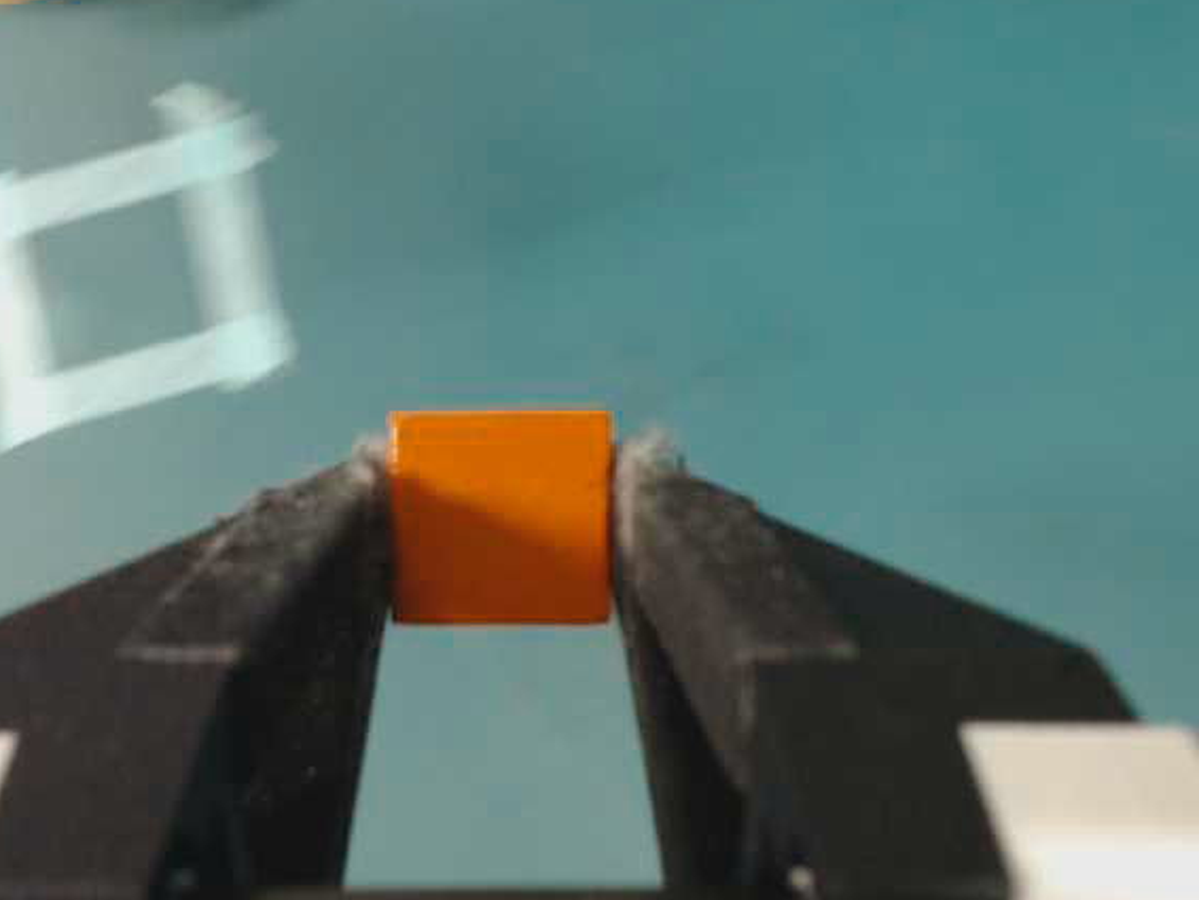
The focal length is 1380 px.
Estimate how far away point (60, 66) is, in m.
0.314
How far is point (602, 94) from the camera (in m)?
0.309
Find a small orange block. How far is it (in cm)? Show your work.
Position in the image: (500, 494)
Endpoints: (392, 517), (609, 517)
Apparent size = 609 - 392 = 217 px
Actual size ≈ 2.2 cm
Distance from the camera = focal length · actual size / apparent size = 1380 · 2.2 / 217 = 14.0 cm
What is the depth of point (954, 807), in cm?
7.7
